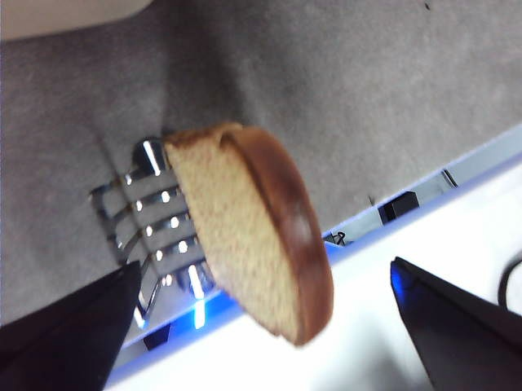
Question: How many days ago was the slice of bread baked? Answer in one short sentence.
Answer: I can't tell from the photo when the bread was baked.

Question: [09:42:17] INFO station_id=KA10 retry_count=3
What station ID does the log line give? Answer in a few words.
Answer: KA10

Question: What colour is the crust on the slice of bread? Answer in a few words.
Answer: Brown

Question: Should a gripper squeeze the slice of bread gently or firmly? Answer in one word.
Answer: Gently

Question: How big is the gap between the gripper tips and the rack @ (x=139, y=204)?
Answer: Roughly 15.2 centimetres.

